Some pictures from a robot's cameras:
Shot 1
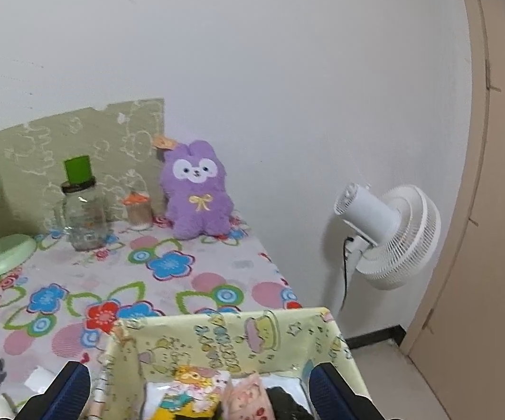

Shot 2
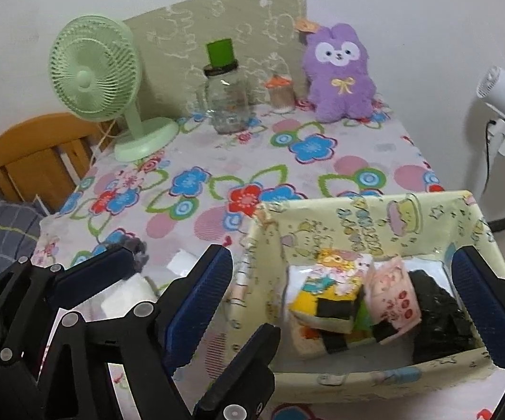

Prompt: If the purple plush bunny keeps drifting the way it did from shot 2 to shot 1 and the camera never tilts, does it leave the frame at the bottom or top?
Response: bottom

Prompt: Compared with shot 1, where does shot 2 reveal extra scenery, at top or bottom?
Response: bottom

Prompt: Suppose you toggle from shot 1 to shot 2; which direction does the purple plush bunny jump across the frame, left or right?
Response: right

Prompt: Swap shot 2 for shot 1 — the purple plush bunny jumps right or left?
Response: left

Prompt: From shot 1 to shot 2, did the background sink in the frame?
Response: no

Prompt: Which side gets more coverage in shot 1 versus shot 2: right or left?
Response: right

